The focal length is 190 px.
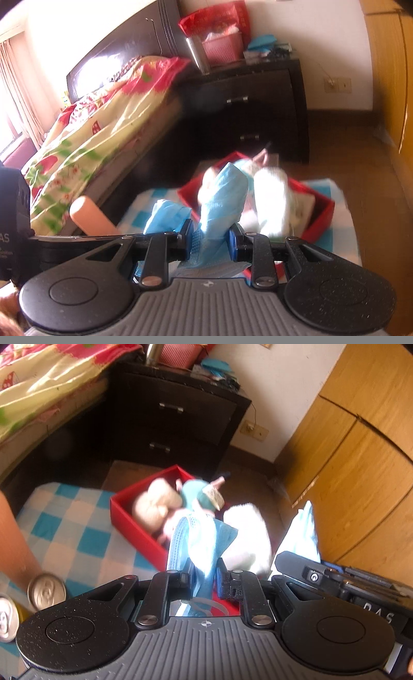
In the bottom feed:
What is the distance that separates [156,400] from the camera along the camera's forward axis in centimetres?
59.7

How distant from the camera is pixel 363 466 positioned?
536 mm

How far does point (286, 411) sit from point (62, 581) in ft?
4.149

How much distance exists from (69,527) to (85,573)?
0.101m

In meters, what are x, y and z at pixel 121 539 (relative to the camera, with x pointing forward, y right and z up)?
(0.332, -0.157, -0.040)

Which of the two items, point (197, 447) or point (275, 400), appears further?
point (275, 400)

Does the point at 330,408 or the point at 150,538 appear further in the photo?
the point at 330,408

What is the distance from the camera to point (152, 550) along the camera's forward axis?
0.968 feet

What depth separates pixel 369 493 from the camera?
0.500 meters

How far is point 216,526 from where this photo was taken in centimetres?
14.2

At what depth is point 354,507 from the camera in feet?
1.846

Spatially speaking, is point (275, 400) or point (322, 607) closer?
point (322, 607)

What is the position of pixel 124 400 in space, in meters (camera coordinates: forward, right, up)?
(0.588, -0.311, 0.449)

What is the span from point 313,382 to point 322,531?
0.868 metres

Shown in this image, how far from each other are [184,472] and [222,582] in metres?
0.355

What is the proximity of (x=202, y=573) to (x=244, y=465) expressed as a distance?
47.90 inches

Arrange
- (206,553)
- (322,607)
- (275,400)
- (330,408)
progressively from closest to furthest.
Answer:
1. (322,607)
2. (206,553)
3. (330,408)
4. (275,400)

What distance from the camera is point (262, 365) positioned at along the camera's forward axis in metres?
0.771

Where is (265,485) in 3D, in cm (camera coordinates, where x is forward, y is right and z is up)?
(120.5, 38.7, 21.3)

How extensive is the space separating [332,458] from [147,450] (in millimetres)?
825

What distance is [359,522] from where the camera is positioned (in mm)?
530

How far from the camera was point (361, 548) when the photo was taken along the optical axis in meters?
0.498

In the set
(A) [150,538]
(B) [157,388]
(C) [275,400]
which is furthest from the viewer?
(C) [275,400]
